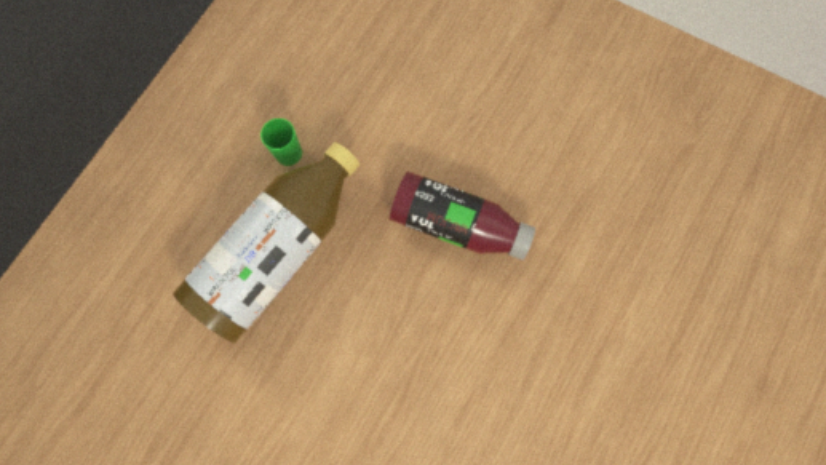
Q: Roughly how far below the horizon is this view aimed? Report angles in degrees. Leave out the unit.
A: 77
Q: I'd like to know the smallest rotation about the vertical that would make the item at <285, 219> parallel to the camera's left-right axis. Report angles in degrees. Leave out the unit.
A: 52
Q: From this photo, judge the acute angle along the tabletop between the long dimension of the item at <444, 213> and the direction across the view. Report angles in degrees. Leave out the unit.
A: 21
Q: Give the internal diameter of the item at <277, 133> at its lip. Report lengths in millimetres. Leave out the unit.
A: 28
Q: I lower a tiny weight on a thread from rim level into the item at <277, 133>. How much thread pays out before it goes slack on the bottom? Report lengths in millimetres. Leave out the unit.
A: 44
